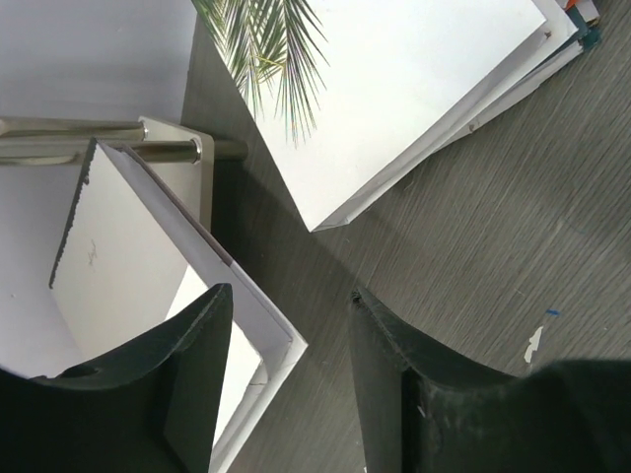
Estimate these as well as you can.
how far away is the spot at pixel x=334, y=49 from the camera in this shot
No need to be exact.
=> Roughly 247 mm.
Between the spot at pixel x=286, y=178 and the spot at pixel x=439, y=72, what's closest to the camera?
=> The spot at pixel x=439, y=72.
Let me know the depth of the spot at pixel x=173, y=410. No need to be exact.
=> Roughly 77 mm.
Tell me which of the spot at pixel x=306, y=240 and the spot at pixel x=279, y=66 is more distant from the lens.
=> The spot at pixel x=306, y=240.
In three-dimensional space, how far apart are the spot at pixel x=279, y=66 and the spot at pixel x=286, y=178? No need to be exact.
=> Roughly 74 mm.
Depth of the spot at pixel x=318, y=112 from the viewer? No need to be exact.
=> Roughly 265 mm.
